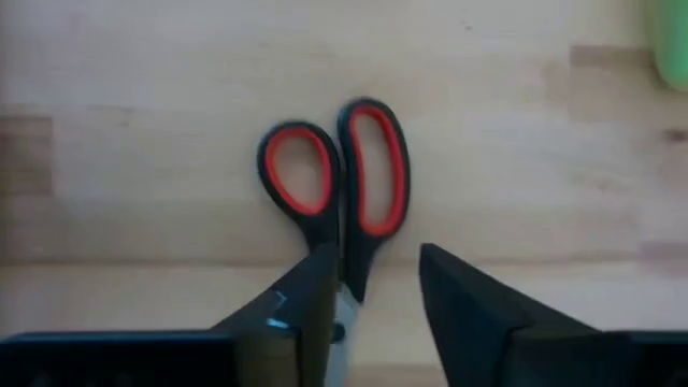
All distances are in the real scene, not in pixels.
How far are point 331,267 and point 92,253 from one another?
0.14 m

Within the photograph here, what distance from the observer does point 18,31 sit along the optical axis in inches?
6.37

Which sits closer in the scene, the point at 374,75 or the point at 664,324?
the point at 374,75

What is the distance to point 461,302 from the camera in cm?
7.5

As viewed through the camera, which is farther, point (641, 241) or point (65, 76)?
point (641, 241)

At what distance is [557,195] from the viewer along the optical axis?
0.626 feet

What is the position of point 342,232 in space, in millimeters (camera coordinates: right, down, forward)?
(-2, 18, 175)

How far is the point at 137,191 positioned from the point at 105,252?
3.3cm

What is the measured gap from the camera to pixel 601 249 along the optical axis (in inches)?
7.66

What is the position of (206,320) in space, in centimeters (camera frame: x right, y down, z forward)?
(-7.1, 6.3, 17.5)

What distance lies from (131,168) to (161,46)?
0.200ft

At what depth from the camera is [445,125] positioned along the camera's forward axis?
183mm

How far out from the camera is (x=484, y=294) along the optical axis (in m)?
0.07

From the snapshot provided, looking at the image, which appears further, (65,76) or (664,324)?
(664,324)

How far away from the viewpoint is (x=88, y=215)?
6.61 inches

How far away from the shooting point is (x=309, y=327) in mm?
65

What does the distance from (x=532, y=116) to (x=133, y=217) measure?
0.21m
